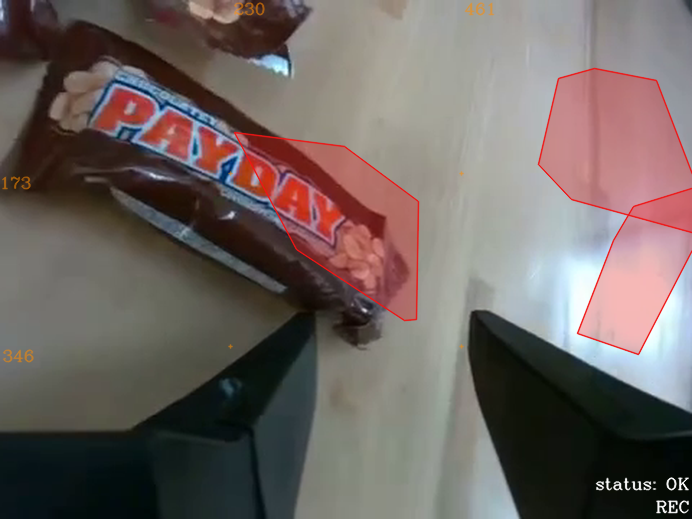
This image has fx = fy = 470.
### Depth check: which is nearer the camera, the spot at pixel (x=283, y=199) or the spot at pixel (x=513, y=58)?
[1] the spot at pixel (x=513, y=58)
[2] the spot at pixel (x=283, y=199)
[2] the spot at pixel (x=283, y=199)

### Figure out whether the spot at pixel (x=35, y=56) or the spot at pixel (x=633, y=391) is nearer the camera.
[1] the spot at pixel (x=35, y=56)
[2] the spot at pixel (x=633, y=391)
[2] the spot at pixel (x=633, y=391)

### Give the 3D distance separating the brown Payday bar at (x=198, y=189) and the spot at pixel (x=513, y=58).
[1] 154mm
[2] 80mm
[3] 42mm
[1] 154mm

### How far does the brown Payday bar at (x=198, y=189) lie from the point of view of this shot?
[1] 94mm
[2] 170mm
[1] 94mm

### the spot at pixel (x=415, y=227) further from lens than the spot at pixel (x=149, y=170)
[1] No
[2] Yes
[2] Yes

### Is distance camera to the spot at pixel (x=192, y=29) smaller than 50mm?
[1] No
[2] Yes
[1] No

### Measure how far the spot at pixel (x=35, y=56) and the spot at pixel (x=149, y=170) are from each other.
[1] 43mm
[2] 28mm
[1] 43mm

